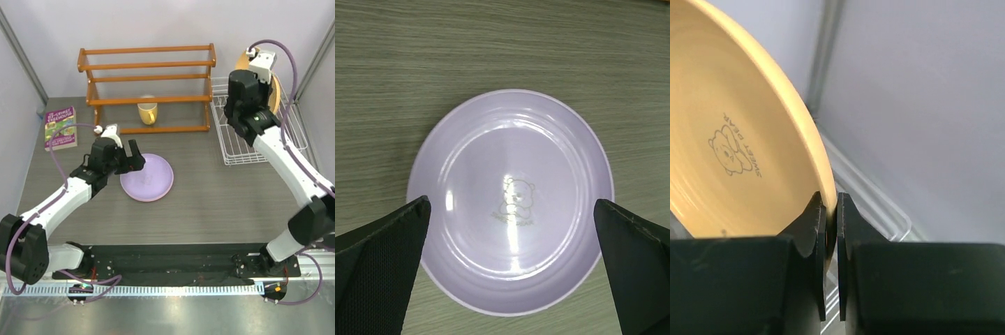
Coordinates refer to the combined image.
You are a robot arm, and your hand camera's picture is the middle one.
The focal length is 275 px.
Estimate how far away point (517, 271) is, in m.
0.260
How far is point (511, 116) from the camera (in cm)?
25.8
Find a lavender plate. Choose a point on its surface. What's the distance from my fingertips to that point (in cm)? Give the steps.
Where the fingertips would meet: at (514, 202), depth ≈ 14.9 cm
Lavender plate: at (512, 154), depth ≈ 26.6 cm
Ahead = object depth − fingertip depth = 26.6 − 14.9 = 11.7 cm
Right of the fingertips ≈ -0.4 cm
Down from the fingertips ≈ -3.3 cm
Straight-line distance = √(ahead² + right² + down²) = √(11.7² + (-0.4)² + (-3.3)²) = 12.2 cm
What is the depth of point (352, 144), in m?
0.224
